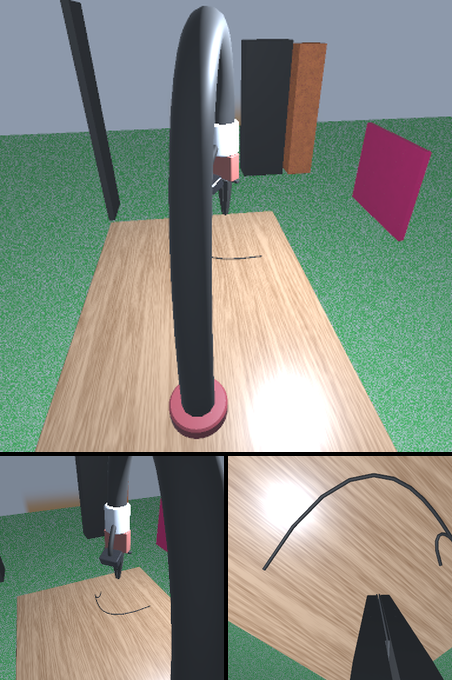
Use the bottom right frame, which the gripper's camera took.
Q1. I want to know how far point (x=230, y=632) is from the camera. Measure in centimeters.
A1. Approx. 134.5 centimeters

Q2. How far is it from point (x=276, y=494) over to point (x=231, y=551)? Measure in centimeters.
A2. Approx. 7.7 centimeters

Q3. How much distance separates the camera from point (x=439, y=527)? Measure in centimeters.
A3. Approx. 18.4 centimeters

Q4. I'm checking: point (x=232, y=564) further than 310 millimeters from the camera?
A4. No

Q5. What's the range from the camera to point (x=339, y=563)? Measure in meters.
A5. Approx. 0.207 meters

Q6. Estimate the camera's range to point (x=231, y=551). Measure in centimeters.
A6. Approx. 21.1 centimeters

